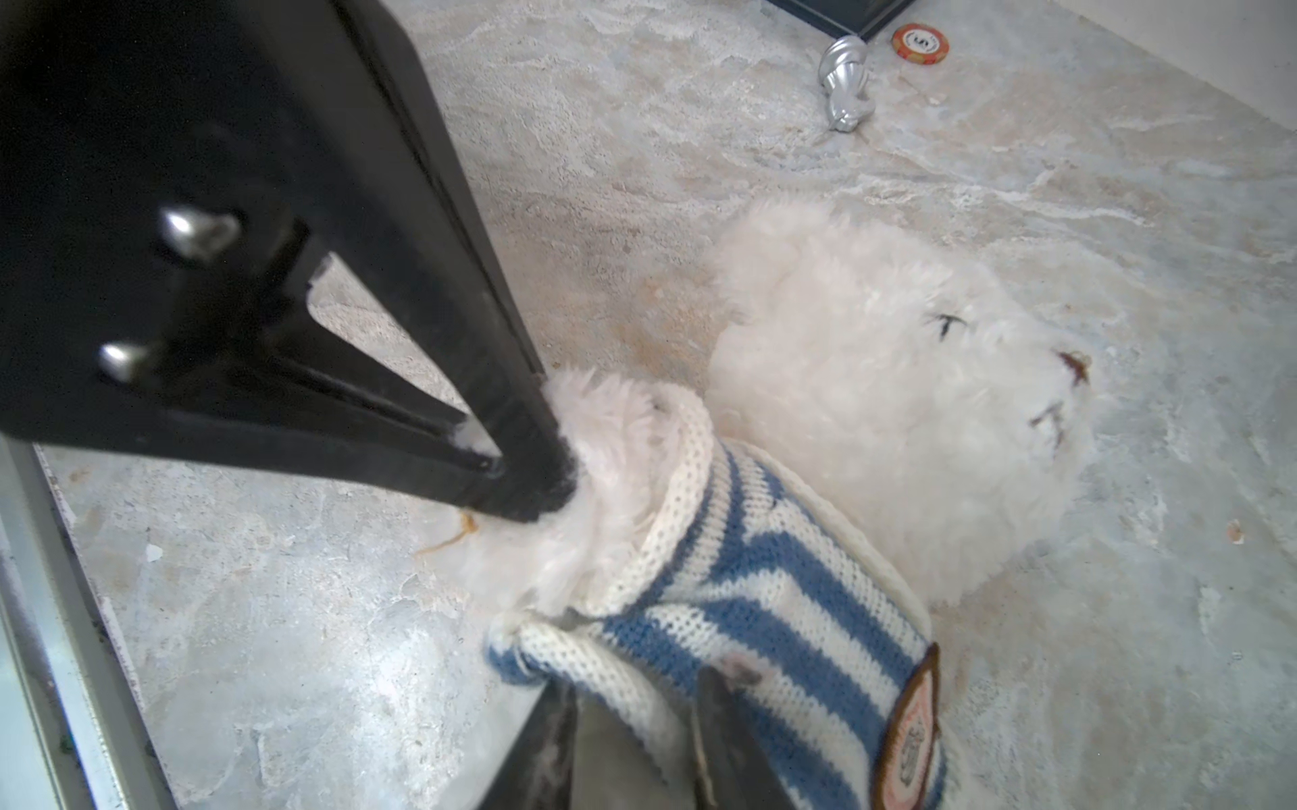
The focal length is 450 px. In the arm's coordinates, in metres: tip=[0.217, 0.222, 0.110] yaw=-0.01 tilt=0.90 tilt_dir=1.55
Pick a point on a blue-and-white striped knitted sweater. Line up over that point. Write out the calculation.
Blue-and-white striped knitted sweater: pixel (758, 595)
Spot straight below the gripper: (619, 697)
Error right in the picture ~ 0.028 m
Error up in the picture ~ 0.017 m
Picture right, in the arm's axes = (cos(yaw), sin(yaw)) = (cos(-0.01), sin(-0.01)) = (1.000, -0.010)
Picture up, in the arm's axes = (-sin(yaw), cos(yaw)) = (0.010, 1.000)
Move = error right * picture right + error up * picture up = 0.028 * (1.000, -0.010) + 0.017 * (0.010, 1.000) = (0.028, 0.017) m
New position = tip + move = (0.217, 0.222) + (0.028, 0.017) = (0.245, 0.239) m
Length of the move = sqrt(0.028**2 + 0.017**2) = 0.033 m
Already lined up (within 0.02 m)? 0.033 >= 0.02, so no
